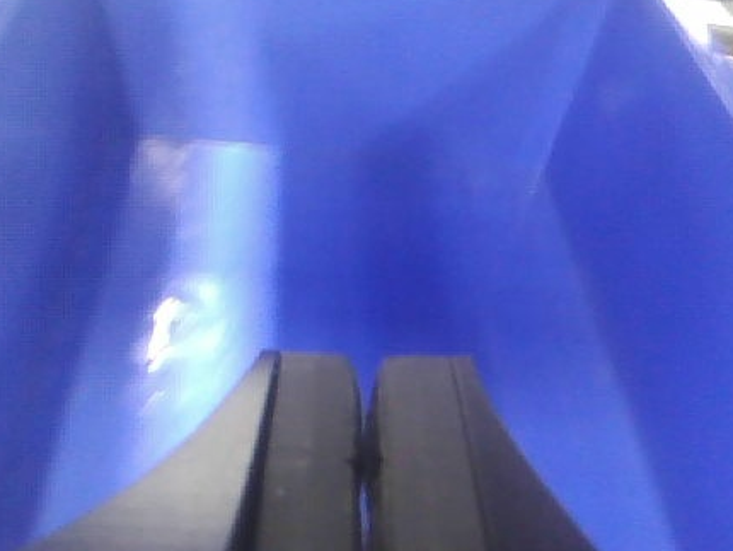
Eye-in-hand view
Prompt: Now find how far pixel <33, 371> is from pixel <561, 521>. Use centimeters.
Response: 34.9

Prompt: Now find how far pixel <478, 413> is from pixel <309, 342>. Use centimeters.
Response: 35.5

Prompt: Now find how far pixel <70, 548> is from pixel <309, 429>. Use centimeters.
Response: 3.9

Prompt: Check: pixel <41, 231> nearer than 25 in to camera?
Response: yes

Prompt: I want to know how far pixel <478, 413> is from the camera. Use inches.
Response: 4.2

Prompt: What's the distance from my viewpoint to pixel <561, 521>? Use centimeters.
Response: 8.7

